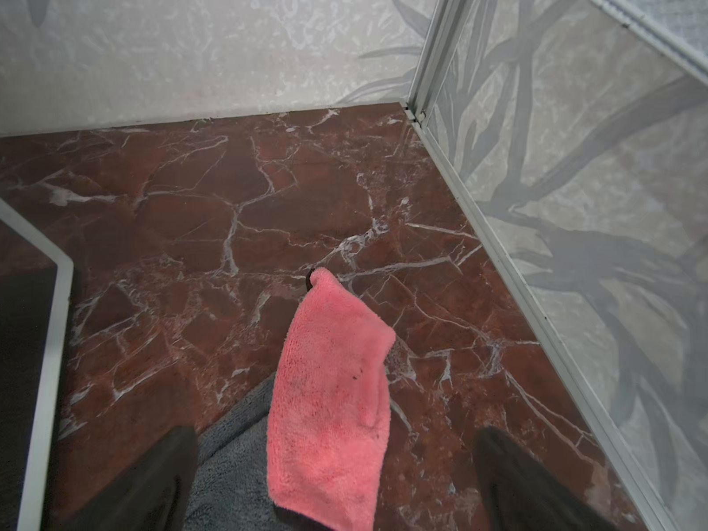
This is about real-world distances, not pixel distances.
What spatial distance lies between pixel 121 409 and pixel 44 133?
339mm

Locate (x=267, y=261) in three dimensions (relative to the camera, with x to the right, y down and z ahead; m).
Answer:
(-0.089, -0.004, 0.300)

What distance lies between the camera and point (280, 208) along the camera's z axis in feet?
1.098

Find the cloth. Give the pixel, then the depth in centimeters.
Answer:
[332, 390], 20.7 centimeters

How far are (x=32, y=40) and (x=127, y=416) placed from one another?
0.382 meters

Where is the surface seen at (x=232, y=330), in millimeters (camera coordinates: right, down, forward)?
(-109, 55, 260)

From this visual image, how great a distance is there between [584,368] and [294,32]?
19.78 inches

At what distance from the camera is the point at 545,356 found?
0.300m

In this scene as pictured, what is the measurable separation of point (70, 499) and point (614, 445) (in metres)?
0.439

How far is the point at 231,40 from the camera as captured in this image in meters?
0.362

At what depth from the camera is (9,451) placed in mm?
186

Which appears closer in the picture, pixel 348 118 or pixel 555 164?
pixel 555 164

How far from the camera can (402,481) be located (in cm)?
22.8

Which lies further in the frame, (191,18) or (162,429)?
(191,18)

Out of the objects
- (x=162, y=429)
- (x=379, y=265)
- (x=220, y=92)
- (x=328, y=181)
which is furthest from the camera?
(x=220, y=92)

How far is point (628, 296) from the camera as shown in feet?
0.953

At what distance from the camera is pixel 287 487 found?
18.2cm

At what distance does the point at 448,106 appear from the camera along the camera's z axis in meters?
0.468
